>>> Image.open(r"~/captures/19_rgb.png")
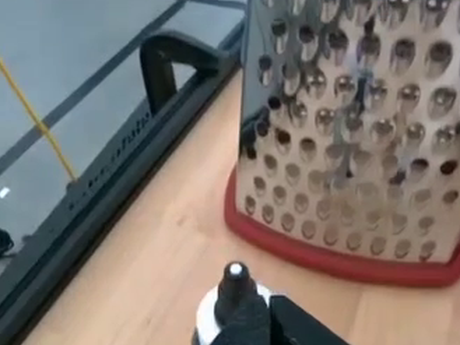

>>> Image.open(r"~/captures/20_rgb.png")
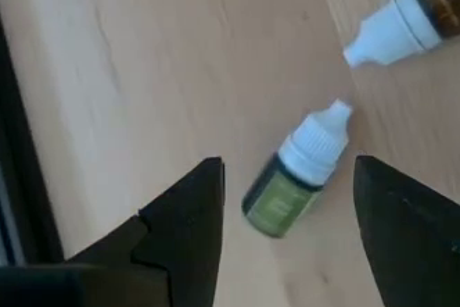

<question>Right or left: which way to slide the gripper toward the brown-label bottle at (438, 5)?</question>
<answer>right</answer>
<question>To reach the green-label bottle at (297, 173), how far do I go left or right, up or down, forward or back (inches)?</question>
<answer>right 0.2 inches, down 0.5 inches and forward 0.9 inches</answer>
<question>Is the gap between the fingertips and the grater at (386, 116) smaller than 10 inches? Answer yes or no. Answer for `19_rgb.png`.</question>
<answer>yes</answer>
